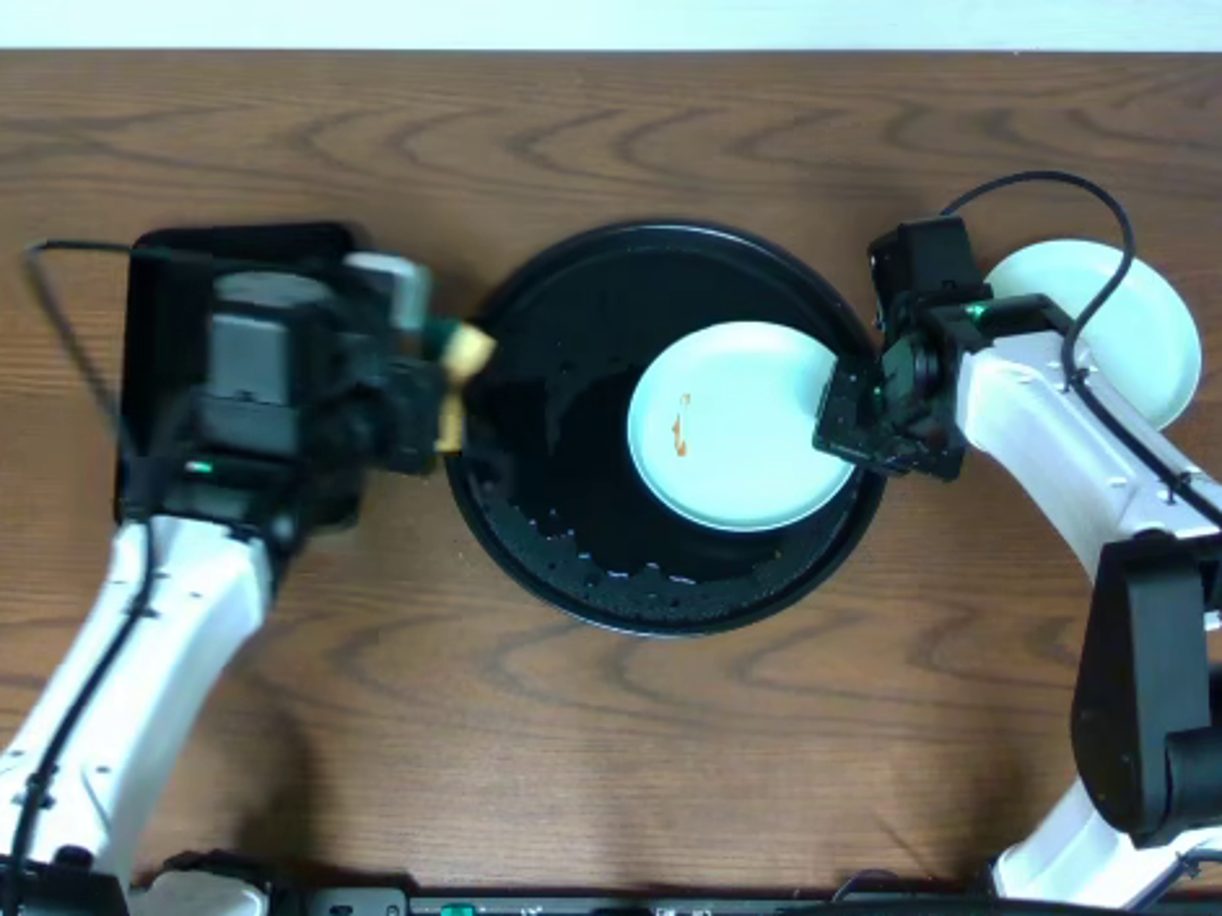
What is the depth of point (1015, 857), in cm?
66.5
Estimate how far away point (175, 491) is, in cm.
56.6
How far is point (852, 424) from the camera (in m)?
0.822
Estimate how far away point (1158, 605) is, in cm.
45.8
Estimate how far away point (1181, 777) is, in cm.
46.7
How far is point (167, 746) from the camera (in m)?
0.497
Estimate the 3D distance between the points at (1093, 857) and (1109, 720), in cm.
11.9
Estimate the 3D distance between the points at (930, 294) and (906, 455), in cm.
14.0
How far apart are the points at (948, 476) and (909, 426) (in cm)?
8.5
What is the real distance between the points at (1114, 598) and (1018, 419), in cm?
14.1
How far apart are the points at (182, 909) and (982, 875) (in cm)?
45.8
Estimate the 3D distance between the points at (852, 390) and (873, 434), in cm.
3.8
